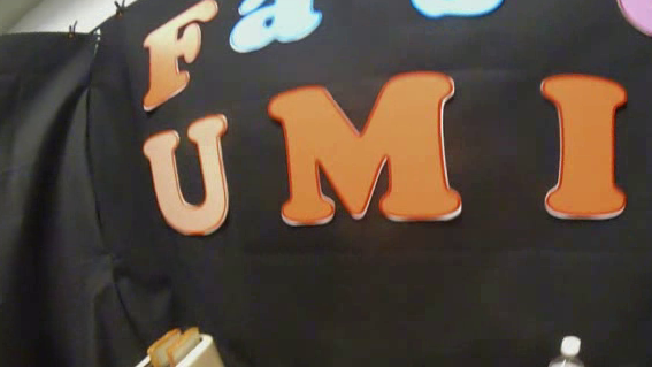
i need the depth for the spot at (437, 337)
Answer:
Close to 63.6 centimeters.
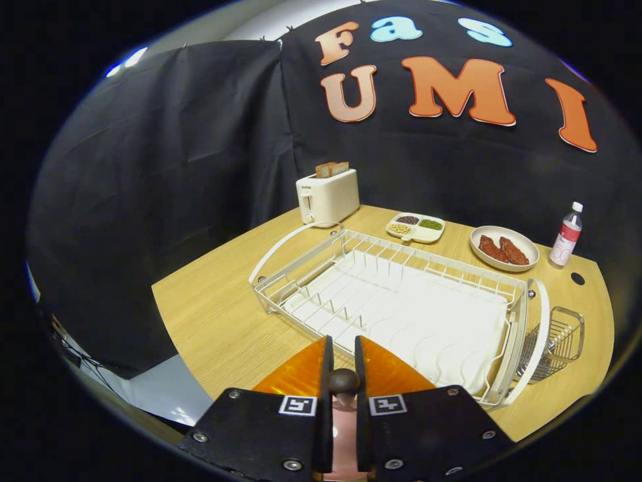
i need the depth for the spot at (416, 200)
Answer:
Close to 72.8 centimeters.
